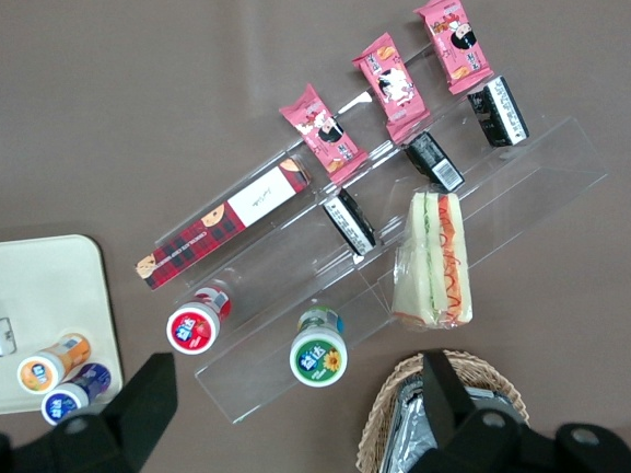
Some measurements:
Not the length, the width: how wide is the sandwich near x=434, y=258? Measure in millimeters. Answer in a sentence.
Measured across, the sandwich near x=434, y=258 comes to 72 mm.

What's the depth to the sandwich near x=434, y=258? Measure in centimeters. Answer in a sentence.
Relative to the camera, the sandwich near x=434, y=258 sits at a depth of 40.6 cm.

